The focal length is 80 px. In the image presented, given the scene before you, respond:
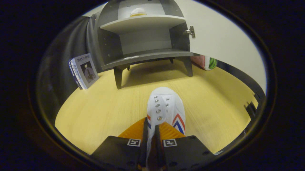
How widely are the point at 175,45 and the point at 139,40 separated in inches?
8.72

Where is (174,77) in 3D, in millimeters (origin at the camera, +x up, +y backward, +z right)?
(58, -355, 92)

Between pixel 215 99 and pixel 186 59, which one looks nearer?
pixel 215 99

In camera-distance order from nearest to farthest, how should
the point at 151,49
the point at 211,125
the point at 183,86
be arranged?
the point at 211,125 → the point at 183,86 → the point at 151,49

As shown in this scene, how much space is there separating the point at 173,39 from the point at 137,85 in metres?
0.373

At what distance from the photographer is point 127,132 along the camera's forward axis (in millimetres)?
89

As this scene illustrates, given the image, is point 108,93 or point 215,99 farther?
point 108,93

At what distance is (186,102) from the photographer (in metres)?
0.216

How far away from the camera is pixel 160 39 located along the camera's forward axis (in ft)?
1.339

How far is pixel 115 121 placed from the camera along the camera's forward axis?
18.6 cm

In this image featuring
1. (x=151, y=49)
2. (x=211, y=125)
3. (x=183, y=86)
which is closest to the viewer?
(x=211, y=125)

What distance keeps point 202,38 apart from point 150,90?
283mm

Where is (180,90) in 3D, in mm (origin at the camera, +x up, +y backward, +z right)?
(-6, -271, 95)

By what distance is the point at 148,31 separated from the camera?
0.362m

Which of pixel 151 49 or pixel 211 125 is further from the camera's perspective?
pixel 151 49

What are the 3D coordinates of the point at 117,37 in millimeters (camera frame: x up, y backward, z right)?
(344, -320, -216)

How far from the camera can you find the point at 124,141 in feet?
0.194

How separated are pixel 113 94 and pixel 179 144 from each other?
1.040 ft

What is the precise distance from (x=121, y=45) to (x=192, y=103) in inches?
20.41

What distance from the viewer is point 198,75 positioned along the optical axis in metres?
0.354

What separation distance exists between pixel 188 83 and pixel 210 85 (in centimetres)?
10.9

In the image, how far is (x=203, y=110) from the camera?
0.180 meters

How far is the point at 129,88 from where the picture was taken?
326 millimetres
